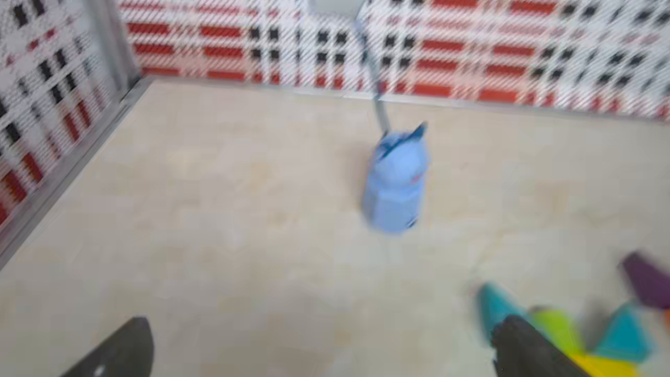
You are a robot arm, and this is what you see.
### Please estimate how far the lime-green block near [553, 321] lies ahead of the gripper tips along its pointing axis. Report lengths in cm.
13.9 cm.

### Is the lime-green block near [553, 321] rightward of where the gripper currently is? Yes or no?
Yes.

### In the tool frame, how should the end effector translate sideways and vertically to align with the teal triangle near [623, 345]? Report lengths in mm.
Right: 233 mm, down: 170 mm.

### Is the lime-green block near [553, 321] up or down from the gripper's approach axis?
Down.

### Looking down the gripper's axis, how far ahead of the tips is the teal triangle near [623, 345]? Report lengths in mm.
114 mm.

